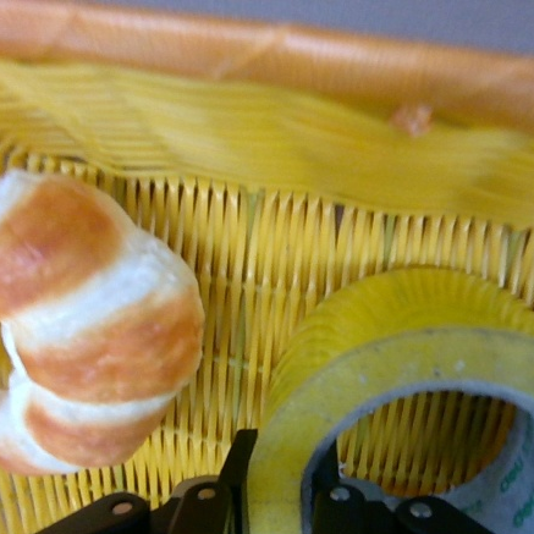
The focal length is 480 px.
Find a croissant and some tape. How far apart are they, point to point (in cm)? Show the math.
Croissant: at (80, 318), depth ≈ 12.4 cm
Tape: at (445, 354), depth ≈ 11.2 cm
Difference in the image plane ≈ 9.3 cm
Depth difference = 12.4 − 11.2 = 1.2 cm
Total distance = √(difference in the image plane² + depth difference²) = √(9.3² + 1.2²) = 9.4 cm
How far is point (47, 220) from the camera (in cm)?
12.3
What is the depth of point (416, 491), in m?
0.191
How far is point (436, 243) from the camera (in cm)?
16.0
